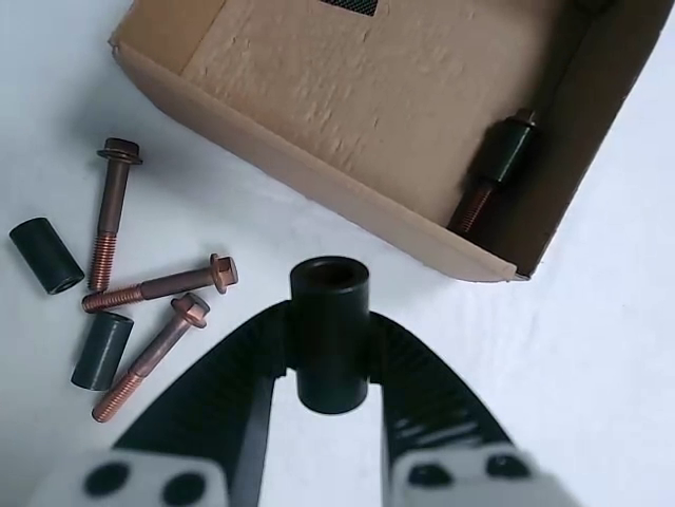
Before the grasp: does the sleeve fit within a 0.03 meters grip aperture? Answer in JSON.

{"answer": true}

